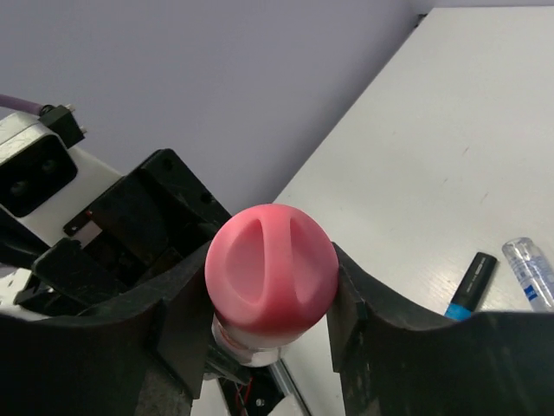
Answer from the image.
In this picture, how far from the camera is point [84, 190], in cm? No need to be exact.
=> 20 centimeters
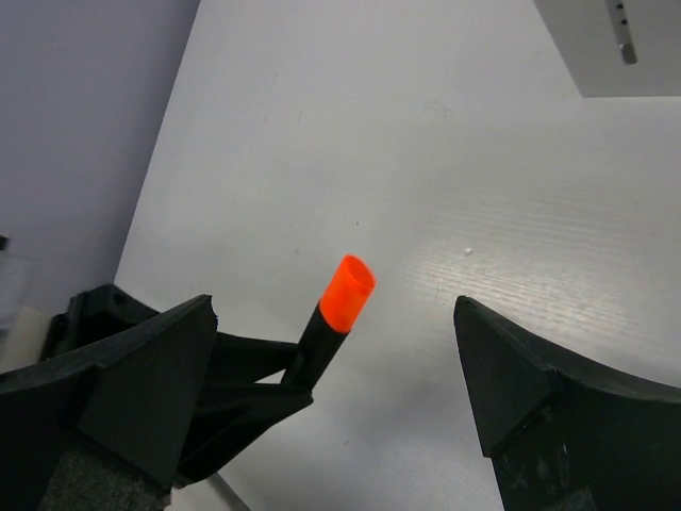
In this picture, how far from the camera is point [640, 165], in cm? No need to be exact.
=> 23 centimeters
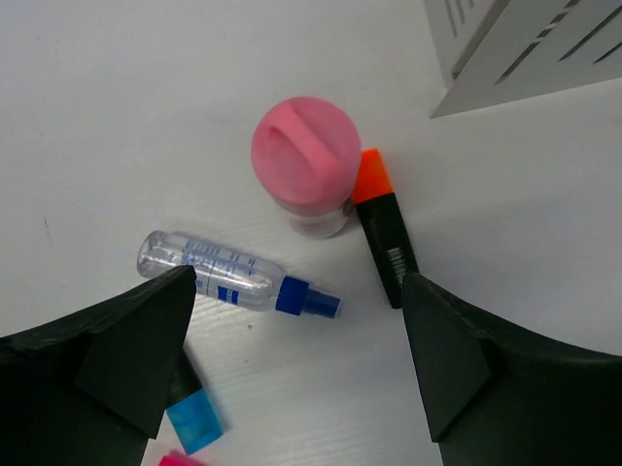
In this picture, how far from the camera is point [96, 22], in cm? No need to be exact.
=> 28 centimeters
